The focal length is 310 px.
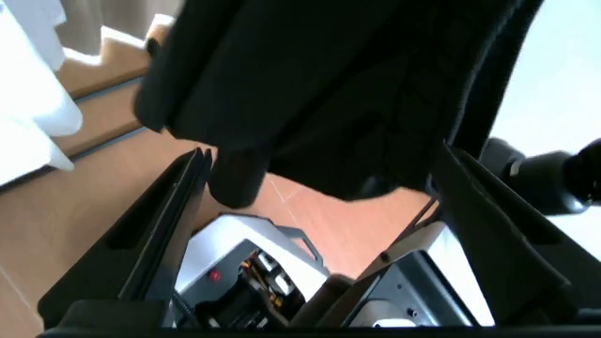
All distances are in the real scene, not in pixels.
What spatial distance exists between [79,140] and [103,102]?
0.485 ft

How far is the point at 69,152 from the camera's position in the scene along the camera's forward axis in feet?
3.124

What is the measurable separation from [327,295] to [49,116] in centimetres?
61.9

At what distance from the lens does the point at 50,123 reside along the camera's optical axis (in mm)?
618

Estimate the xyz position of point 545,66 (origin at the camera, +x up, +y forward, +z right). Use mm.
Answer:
(371, 1114, 906)

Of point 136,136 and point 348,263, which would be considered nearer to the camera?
point 136,136

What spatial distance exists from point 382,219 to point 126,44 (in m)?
1.269

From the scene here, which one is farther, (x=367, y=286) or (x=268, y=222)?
(x=268, y=222)

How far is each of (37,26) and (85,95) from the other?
0.436m

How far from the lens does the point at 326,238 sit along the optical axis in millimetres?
1287

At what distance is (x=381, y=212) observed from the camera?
4.746ft

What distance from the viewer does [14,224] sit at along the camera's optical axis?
2.838ft

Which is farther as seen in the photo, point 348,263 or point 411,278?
point 348,263

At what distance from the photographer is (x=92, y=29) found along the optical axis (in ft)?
3.096

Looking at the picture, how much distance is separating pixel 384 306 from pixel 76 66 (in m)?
1.179

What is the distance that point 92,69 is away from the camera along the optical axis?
1027 millimetres

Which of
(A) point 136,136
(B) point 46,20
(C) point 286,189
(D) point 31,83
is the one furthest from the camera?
(C) point 286,189

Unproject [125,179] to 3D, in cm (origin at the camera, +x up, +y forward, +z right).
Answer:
(-4.1, 101.2, -57.2)

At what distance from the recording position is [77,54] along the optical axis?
3.325 ft

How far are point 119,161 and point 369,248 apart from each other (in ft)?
3.440

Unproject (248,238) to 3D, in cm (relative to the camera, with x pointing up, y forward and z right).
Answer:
(-19.6, 85.6, -13.9)

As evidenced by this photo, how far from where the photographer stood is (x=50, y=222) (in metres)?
0.902

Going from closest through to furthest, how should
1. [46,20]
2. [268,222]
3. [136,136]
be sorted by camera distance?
[46,20]
[268,222]
[136,136]
